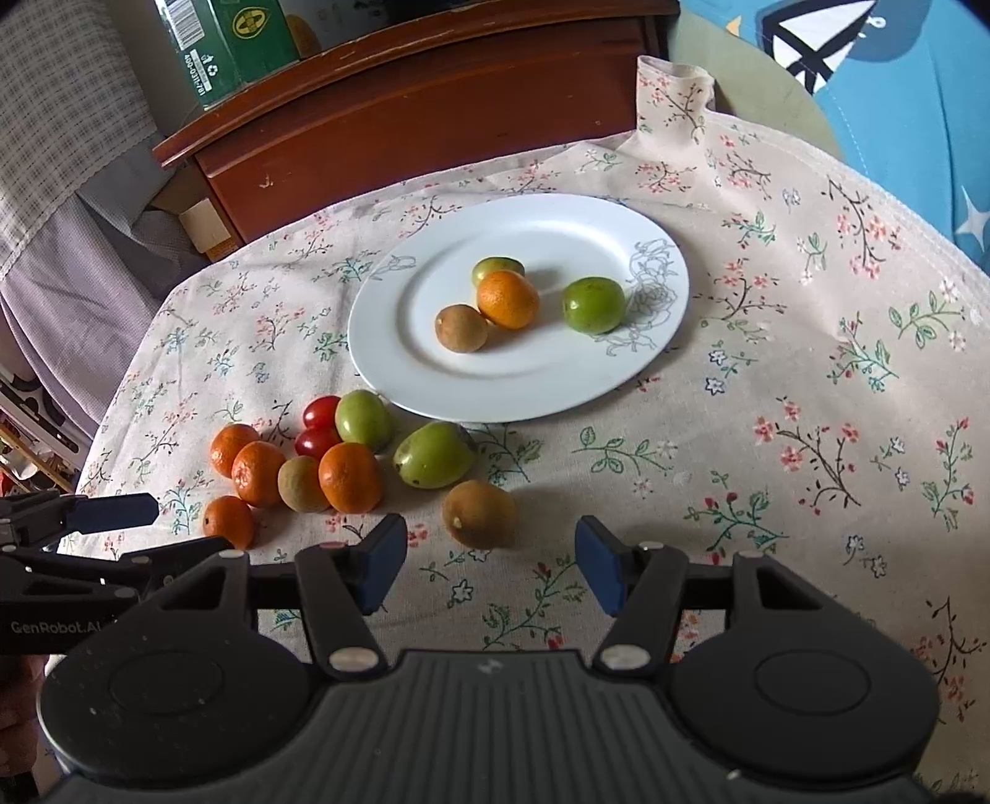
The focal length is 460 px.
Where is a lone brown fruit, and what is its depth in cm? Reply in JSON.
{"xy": [478, 513], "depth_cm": 16.7}
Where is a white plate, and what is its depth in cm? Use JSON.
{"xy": [396, 347], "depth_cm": 25.6}
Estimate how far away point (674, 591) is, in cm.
7.4
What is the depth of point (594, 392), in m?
0.20
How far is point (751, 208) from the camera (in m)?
0.26
